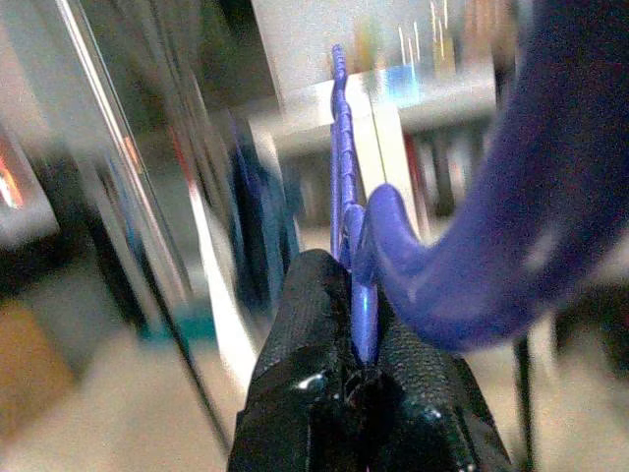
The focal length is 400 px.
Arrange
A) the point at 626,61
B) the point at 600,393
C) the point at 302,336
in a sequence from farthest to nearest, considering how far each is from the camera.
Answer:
the point at 600,393 > the point at 302,336 > the point at 626,61

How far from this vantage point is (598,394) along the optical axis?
0.871 meters

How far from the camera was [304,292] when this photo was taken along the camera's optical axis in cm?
7.1

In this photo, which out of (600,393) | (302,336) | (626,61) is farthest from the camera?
(600,393)

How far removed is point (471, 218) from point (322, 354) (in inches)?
1.15

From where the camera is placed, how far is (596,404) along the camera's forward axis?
2.811 feet

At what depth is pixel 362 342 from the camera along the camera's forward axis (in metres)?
0.066

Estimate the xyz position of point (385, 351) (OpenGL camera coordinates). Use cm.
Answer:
(1.2, -1.9, -6.4)

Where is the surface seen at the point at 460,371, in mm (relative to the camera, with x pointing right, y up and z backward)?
(23, -22, -63)

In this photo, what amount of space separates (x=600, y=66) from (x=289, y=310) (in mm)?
54

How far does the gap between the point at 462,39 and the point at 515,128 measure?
1009 millimetres

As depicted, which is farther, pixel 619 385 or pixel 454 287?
pixel 619 385

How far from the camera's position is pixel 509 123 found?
0.049m

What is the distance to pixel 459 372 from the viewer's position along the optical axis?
62mm

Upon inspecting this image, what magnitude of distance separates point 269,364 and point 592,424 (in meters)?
1.037

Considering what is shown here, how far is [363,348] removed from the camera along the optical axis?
0.066 metres

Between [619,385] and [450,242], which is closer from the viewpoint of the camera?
[450,242]

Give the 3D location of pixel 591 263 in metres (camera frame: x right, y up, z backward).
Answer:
(0.032, -0.003, -0.045)

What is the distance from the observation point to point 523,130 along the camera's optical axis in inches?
1.85

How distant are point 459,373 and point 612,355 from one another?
3.738ft

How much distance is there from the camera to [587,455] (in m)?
0.785

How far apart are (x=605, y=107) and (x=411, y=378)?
0.043 meters
